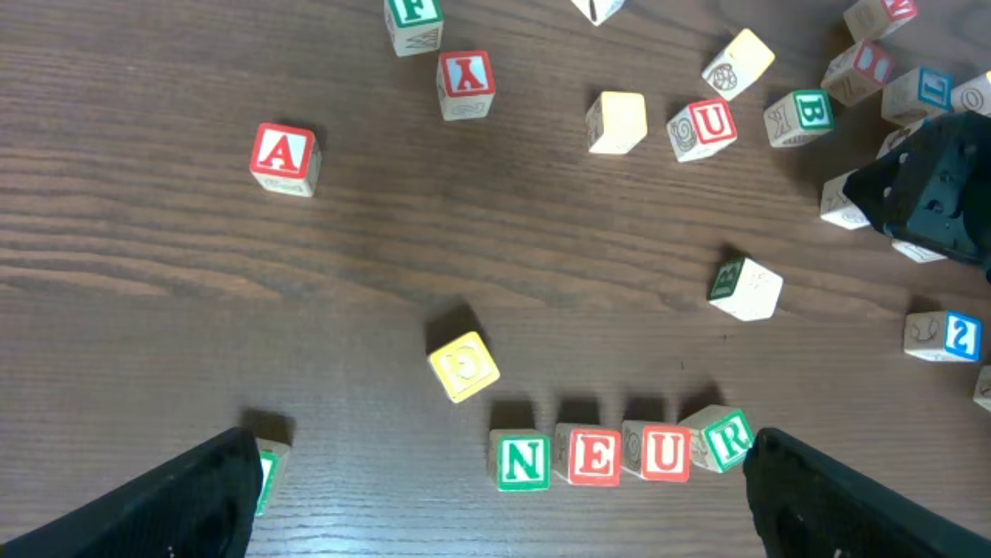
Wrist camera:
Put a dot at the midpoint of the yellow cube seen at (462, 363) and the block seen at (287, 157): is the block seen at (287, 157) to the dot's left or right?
left
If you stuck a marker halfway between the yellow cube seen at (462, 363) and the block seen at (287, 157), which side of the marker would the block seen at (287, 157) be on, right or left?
left
